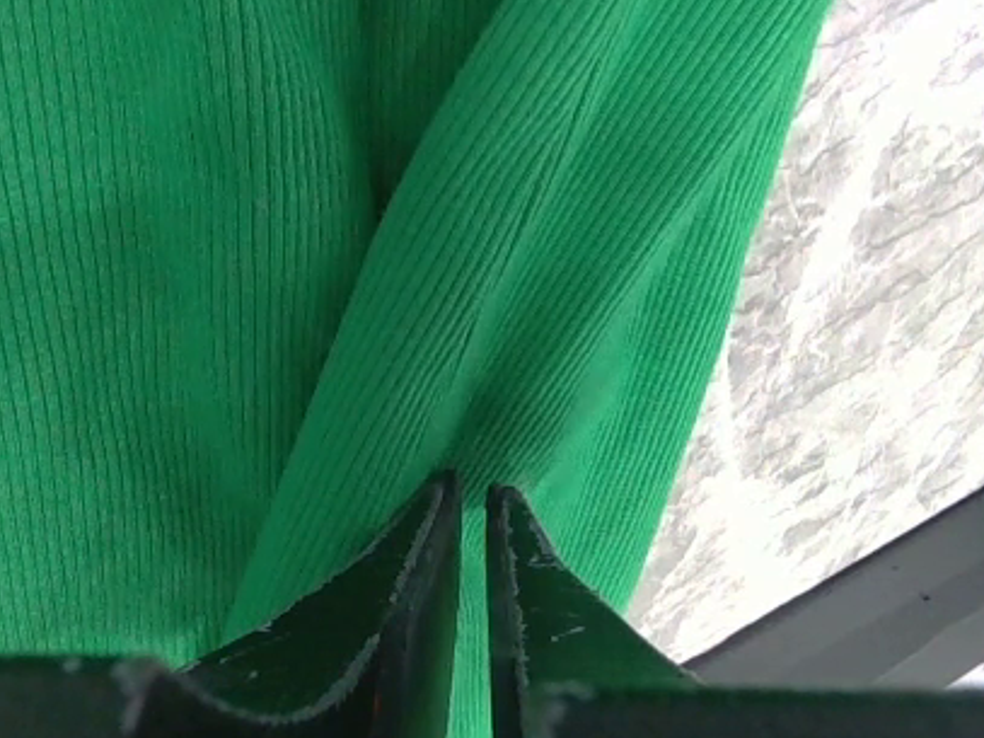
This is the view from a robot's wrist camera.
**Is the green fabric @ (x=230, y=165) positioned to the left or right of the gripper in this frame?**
left

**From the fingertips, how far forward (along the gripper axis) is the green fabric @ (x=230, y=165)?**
0.007 metres

